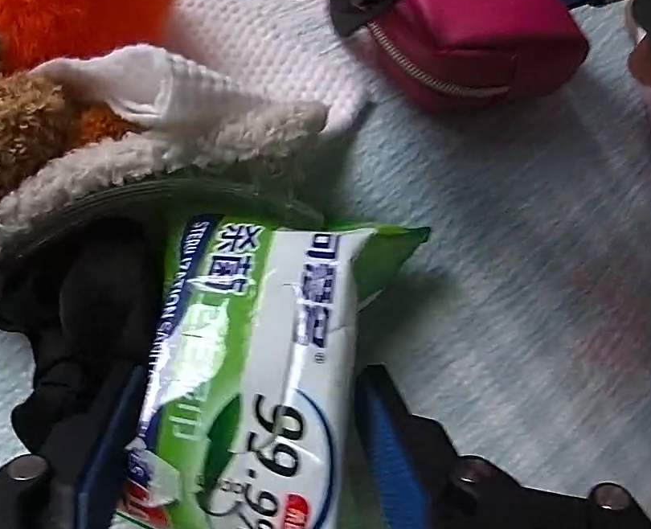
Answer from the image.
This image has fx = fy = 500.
I'd like the distance from the camera to pixel (153, 108). (in cm)
Somewhere near 9.8 cm.
What's the range from the camera to pixel (534, 107)? (in cm)
Around 17.2 cm.
What distance separates pixel (403, 485) from the camera? (in cm)
Looks like 8.2 cm.
I'd like the distance from the camera to pixel (274, 318). (in cm)
It's about 9.5 cm away.
Pixel (460, 198) is how far from the camera? (in cm)
Roughly 15.9 cm from the viewpoint.
Can you measure pixel (616, 34) to pixel (472, 26)? (in cm)
Looks like 12.5 cm.
